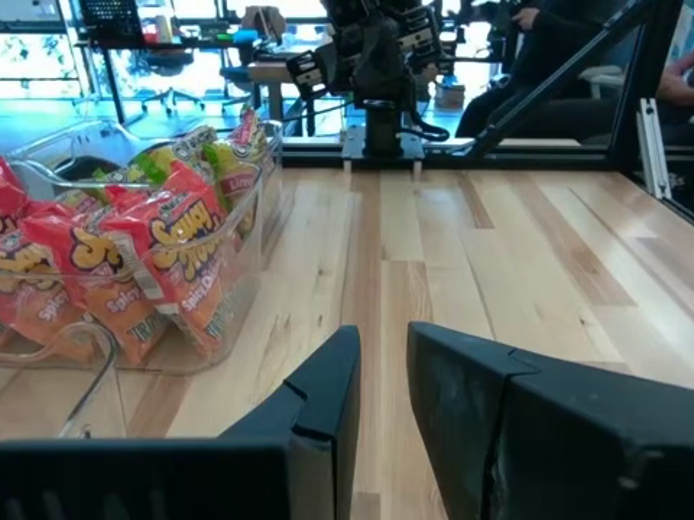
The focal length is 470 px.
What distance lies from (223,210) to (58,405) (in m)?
0.205

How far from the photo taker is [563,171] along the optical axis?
737mm

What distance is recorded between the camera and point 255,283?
0.431 m

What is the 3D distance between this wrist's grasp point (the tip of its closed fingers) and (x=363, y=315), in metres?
0.288

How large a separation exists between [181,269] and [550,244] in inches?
15.08

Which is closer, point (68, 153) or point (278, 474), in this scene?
point (278, 474)

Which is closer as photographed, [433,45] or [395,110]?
[433,45]

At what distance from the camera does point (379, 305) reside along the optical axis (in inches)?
16.09

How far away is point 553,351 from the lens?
1.153ft

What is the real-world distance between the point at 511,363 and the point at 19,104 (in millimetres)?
4888

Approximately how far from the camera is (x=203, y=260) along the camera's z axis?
0.352 metres

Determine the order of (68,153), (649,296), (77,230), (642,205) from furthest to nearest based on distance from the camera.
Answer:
(68,153)
(642,205)
(649,296)
(77,230)

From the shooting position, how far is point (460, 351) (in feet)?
0.260

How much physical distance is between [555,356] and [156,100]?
357.2 centimetres

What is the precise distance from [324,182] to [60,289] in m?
0.433

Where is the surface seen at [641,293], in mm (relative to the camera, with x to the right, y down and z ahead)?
(265, 31, 423)

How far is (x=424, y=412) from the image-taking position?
0.294 ft

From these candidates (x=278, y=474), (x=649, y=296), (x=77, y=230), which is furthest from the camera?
(x=649, y=296)

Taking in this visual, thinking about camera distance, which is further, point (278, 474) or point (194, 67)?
point (194, 67)

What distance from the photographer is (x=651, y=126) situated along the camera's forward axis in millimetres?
673

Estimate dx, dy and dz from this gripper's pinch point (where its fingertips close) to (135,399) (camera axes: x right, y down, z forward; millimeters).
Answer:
(-151, 74, 202)

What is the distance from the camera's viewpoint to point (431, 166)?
751mm

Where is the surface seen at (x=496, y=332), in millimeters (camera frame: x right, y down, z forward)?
(119, 58, 374)

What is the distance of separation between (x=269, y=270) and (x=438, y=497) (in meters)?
0.279

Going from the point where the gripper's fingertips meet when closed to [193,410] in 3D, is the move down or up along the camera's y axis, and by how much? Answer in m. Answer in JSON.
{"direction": "down", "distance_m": 0.078}

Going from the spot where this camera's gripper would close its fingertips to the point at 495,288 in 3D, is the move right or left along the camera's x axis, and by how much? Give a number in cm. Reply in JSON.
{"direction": "right", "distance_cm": 12.9}

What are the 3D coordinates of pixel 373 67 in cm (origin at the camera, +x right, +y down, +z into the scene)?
(2.9, -20.8, 50.5)
